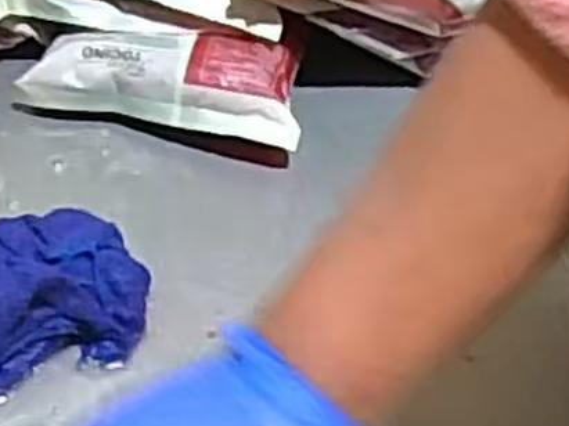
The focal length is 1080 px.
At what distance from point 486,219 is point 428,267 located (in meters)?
0.024

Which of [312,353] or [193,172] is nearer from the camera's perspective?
[312,353]

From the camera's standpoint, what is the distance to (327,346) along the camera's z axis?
347 mm

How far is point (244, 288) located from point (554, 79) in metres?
0.223

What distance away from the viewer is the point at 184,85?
54.3 centimetres

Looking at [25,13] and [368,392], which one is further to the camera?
[25,13]

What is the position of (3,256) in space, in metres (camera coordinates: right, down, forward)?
(-0.112, 0.017, 0.427)

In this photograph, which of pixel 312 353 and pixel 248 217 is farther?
pixel 248 217

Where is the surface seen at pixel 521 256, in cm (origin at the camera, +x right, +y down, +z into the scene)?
(7.0, 1.3, 32.9)

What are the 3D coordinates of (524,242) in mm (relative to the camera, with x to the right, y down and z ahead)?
(70, 8, 327)

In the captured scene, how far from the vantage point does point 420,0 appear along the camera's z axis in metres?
0.563

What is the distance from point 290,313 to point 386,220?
4.4cm

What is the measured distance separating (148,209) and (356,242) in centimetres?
19.1

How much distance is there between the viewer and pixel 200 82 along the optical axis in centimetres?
54.9

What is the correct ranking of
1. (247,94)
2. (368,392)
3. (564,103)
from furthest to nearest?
(247,94)
(368,392)
(564,103)

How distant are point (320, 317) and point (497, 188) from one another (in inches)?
2.75

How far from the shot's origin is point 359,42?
0.581m

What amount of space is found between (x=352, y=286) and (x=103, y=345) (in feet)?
0.485

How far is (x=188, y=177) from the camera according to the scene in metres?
0.543

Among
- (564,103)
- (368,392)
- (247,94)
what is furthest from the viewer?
(247,94)

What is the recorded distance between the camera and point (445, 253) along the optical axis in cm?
33.4

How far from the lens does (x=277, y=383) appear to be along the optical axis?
0.350m

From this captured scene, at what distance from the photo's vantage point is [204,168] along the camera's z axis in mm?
551
